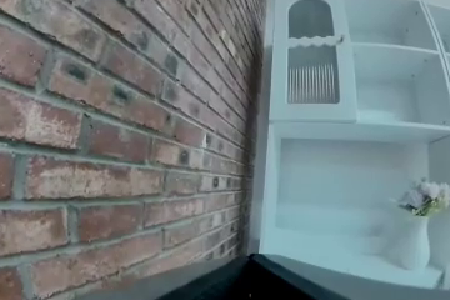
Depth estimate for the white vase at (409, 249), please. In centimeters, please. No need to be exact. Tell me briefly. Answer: Around 54cm.
